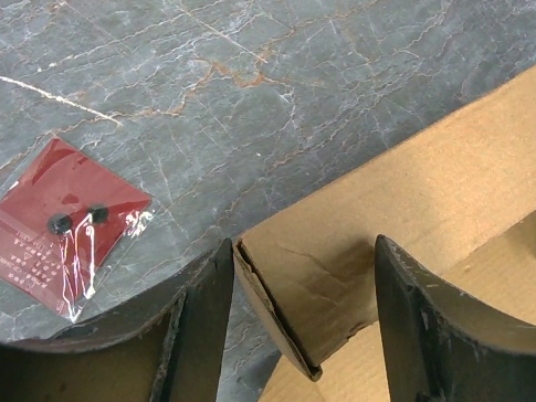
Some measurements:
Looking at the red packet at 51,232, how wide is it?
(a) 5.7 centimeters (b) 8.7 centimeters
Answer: (a) 5.7 centimeters
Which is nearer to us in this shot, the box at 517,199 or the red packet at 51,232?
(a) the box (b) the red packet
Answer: (a) the box
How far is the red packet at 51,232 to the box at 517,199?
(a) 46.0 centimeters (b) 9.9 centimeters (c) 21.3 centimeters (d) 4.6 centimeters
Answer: (c) 21.3 centimeters
